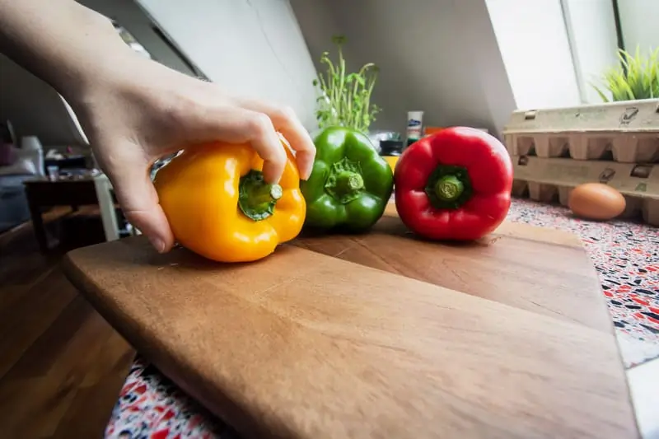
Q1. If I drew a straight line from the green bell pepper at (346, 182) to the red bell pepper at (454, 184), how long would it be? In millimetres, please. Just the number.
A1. 82

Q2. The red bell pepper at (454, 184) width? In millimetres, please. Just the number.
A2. 86

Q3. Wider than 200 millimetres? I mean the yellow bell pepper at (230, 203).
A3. no

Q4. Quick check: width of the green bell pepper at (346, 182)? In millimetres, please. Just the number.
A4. 82

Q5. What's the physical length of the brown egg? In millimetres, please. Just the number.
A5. 51

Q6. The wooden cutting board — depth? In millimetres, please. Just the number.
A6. 205

